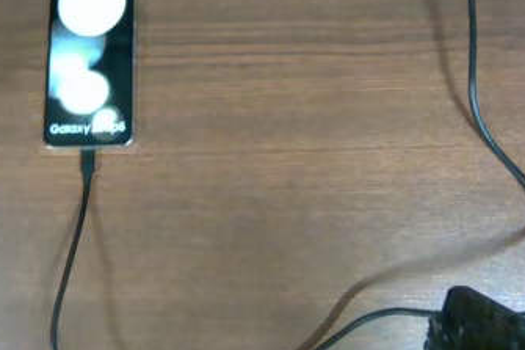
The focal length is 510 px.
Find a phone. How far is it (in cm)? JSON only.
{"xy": [90, 30], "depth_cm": 41.2}
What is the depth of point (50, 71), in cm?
40.9
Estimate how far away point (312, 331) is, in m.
0.353
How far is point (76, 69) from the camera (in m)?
0.407
